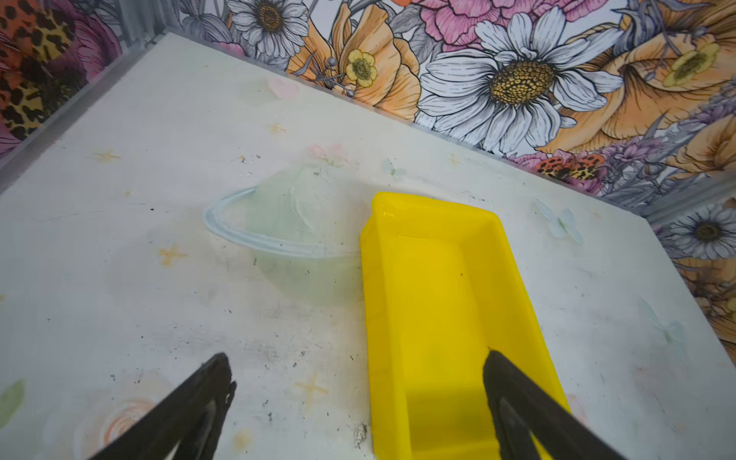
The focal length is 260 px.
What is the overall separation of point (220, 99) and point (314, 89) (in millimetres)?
157

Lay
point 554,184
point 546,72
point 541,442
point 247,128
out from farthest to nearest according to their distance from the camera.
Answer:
point 554,184 > point 546,72 > point 247,128 > point 541,442

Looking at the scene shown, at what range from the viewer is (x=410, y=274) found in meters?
0.338

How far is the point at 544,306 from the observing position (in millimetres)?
397

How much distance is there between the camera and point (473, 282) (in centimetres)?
35.5

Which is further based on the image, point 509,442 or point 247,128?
point 247,128

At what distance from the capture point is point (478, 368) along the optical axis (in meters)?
0.306

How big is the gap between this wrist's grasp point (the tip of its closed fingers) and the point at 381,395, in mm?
154

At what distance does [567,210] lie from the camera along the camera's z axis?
55.2 centimetres

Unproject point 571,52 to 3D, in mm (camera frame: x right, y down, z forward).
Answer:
(349, -259, 424)

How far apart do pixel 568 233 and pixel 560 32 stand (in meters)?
0.334

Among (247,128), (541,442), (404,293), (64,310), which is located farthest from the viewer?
(247,128)

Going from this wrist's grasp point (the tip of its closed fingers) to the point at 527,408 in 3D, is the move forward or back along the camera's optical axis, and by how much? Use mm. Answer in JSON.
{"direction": "back", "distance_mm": 21}

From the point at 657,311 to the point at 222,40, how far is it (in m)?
0.923

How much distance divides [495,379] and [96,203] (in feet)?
1.189

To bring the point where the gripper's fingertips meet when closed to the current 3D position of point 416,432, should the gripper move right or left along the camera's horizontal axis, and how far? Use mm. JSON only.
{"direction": "right", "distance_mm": 57}

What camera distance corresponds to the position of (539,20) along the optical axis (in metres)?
0.392

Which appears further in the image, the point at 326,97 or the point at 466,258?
the point at 326,97

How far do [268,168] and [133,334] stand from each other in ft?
0.710

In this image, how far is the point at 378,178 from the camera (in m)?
0.411

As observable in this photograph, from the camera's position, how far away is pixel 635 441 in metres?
0.335

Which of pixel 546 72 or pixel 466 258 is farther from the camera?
pixel 546 72

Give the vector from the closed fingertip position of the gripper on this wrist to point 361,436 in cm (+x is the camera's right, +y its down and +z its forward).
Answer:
(0.3, 13.4, 14.5)

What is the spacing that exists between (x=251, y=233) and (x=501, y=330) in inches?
12.29

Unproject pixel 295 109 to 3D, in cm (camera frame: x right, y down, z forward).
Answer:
(-10.5, -17.2, 42.5)

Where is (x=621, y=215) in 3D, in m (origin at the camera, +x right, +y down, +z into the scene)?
(0.632, -0.015, 0.623)

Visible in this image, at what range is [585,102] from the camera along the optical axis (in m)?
0.486
